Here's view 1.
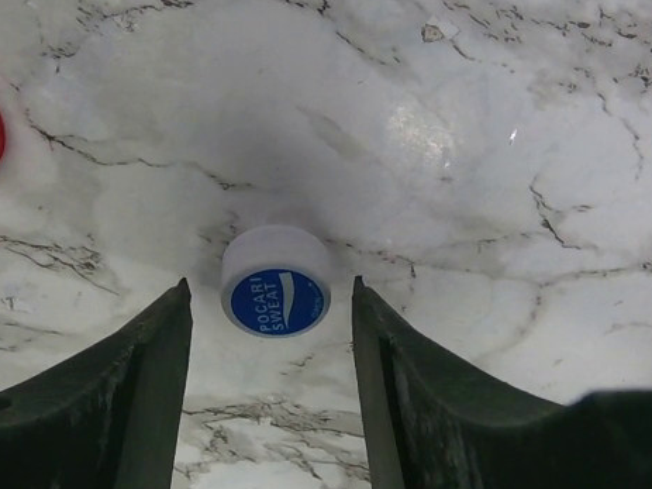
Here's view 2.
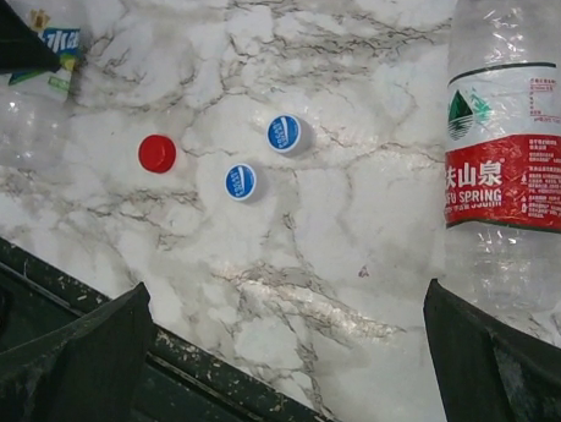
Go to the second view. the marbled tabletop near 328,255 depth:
0.35m
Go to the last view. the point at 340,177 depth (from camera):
0.35m
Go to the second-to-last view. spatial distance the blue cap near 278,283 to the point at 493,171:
0.06m
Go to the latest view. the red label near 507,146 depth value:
0.24m
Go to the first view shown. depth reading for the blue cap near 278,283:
0.14m
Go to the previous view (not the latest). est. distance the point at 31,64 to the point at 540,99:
0.12m
